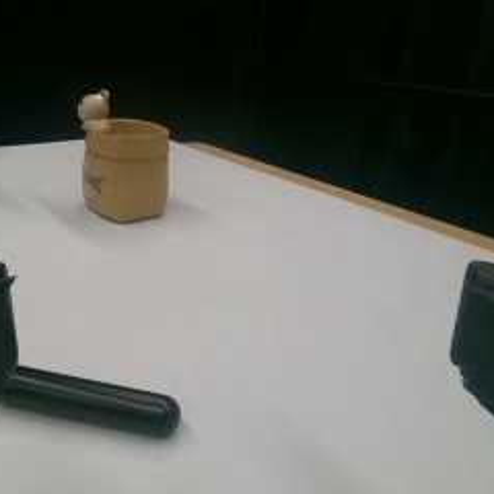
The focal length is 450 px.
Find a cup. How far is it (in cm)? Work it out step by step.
Location: (126, 171)
Edges: (85, 160), (167, 160)
Size in the image = 167 − 85 = 82 px
Physical size ≈ 7.2 cm
Distance from the camera = focal length × physical size / size in the image = 450 × 7.2 / 82 = 39.5 cm
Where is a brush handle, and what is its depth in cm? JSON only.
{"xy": [91, 400], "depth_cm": 18.5}
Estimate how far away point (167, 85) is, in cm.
130.6
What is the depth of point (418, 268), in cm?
35.9
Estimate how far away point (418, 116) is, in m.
1.272
